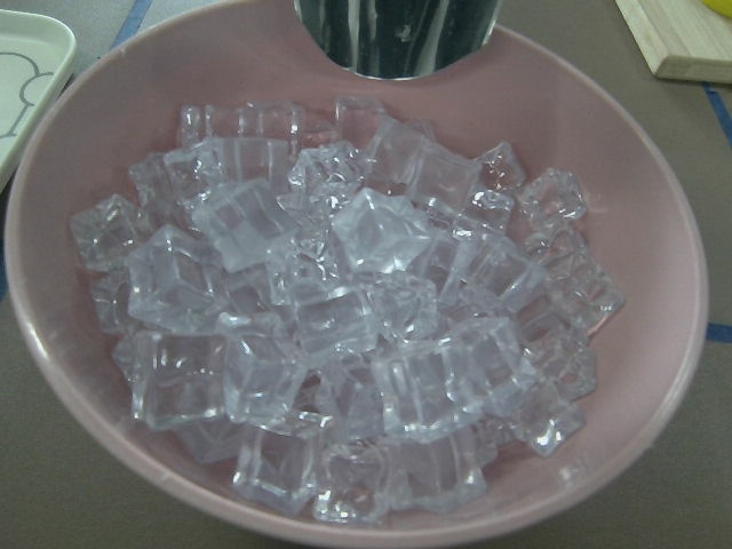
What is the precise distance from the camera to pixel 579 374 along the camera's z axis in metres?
0.173

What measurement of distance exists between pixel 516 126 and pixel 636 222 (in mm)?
64

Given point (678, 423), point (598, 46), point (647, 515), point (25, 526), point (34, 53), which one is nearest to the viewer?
point (25, 526)

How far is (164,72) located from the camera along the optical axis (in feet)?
0.635

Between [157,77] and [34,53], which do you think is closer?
[157,77]

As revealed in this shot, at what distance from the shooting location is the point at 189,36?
19.4 centimetres

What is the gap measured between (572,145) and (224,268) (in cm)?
13.9

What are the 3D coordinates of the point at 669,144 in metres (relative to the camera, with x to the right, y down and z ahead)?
(0.194, -0.085, 0.339)

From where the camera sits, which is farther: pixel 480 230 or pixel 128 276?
pixel 480 230

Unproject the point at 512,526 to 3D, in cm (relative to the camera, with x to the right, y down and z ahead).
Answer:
(3.2, 5.4, 11.5)

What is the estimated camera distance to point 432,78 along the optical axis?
22.7cm

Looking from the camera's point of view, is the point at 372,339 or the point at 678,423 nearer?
the point at 372,339

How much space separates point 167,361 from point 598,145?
167 mm

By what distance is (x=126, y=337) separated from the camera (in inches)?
6.02

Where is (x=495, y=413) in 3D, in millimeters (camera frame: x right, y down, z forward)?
(39, 41, 160)

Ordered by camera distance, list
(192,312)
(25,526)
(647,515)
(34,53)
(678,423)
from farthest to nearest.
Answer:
1. (34,53)
2. (678,423)
3. (647,515)
4. (25,526)
5. (192,312)

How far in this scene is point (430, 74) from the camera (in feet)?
0.740

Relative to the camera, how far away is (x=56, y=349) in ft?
0.413

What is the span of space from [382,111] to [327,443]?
146mm

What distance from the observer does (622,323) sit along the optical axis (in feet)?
0.580

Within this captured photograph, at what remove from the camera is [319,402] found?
0.158m

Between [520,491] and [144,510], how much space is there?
0.135 meters

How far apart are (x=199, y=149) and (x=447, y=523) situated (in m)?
0.145
